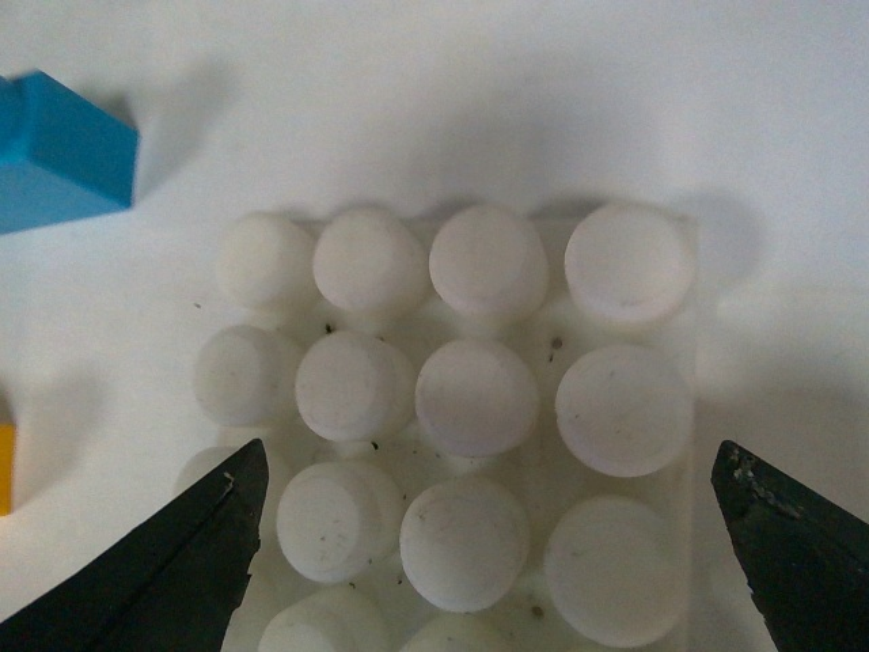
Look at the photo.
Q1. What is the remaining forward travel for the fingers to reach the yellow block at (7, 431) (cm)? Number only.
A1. 8

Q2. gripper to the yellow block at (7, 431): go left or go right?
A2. left

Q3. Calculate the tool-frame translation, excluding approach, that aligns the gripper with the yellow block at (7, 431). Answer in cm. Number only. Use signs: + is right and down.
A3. (-17, 6)

